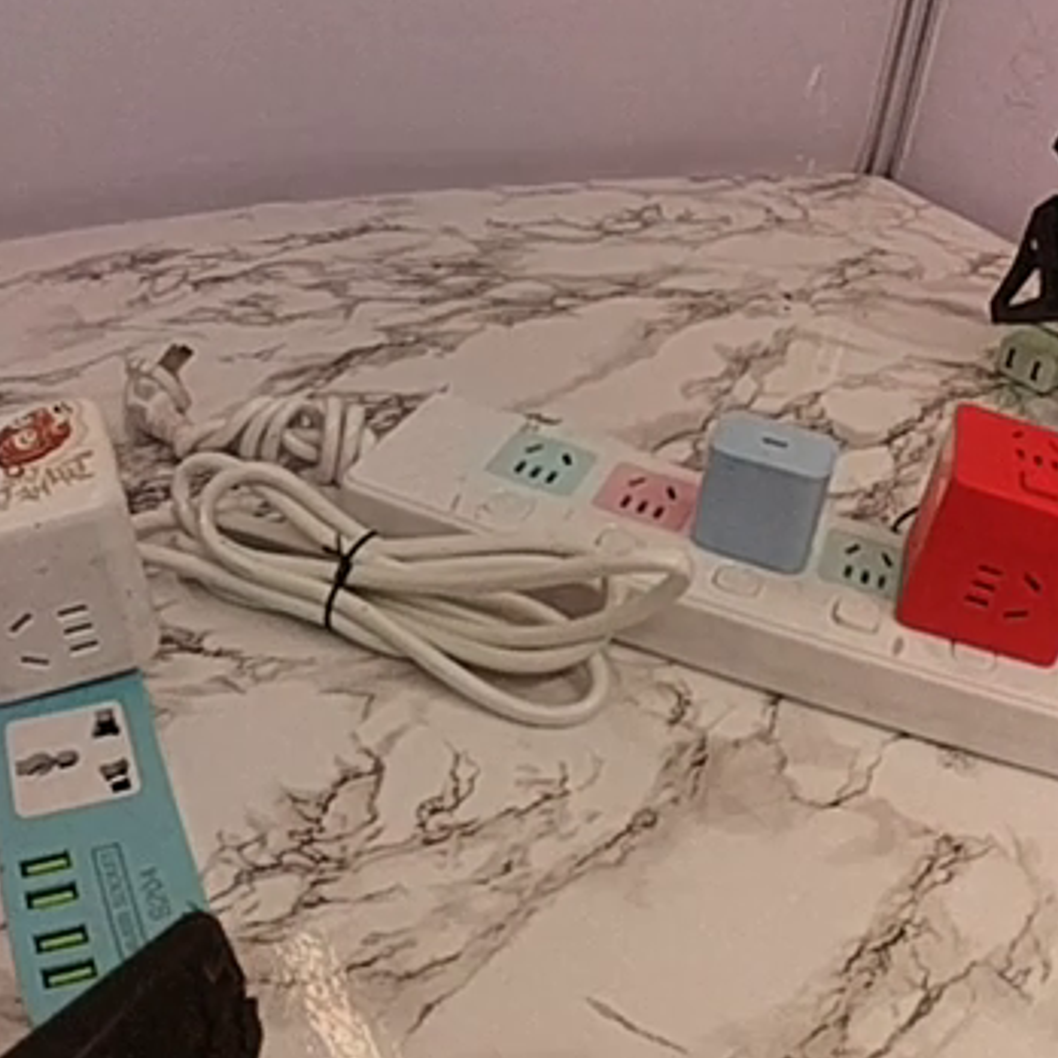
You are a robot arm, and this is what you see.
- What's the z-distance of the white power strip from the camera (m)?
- 0.325 m.
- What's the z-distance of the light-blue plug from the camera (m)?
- 0.334 m.
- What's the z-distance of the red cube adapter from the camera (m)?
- 0.306 m.
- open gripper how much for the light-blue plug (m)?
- 0.039 m.
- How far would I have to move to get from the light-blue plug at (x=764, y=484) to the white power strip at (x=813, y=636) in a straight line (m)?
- 0.052 m.
